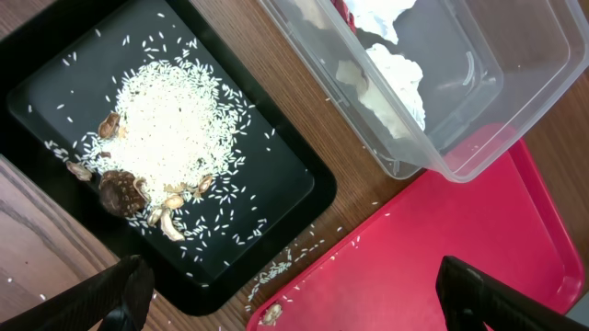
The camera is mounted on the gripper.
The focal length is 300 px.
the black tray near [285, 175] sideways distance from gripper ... Left 0.9 centimeters
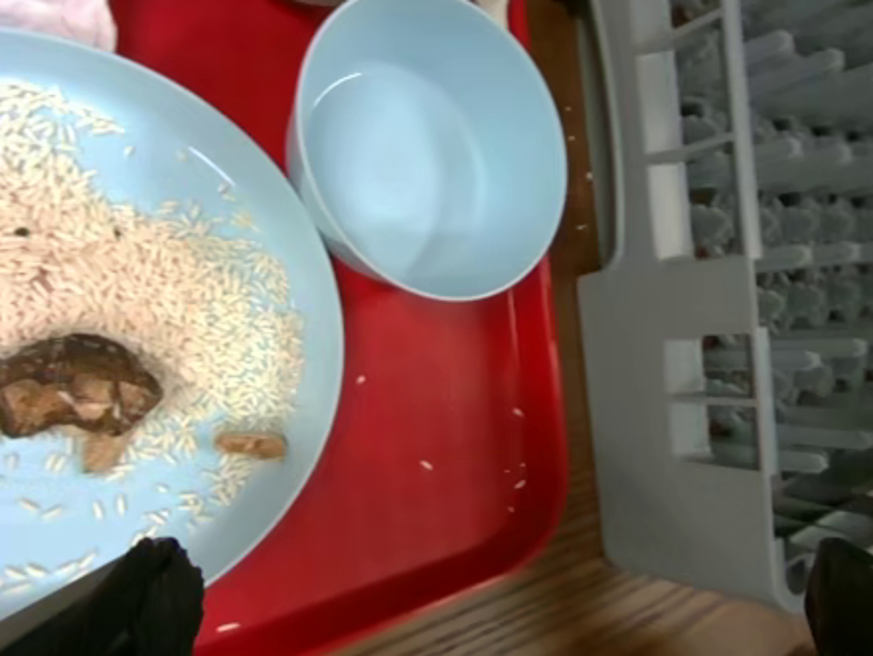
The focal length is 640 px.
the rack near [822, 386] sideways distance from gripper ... Right 23.0 centimeters
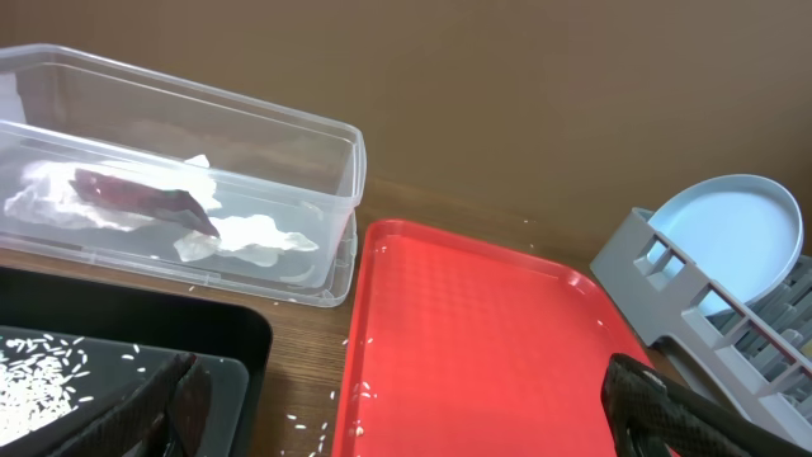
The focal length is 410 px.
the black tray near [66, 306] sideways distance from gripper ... Left 21.2 centimeters
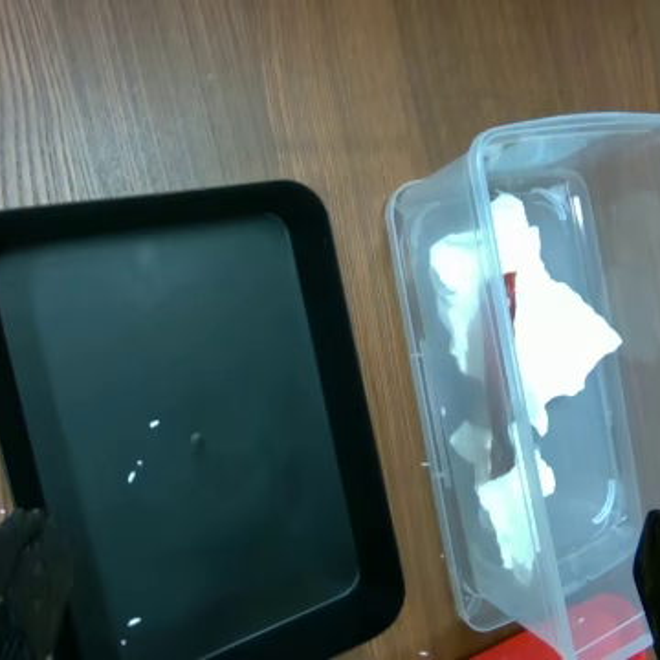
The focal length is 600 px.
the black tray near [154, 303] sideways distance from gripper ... Left 11.3 centimeters
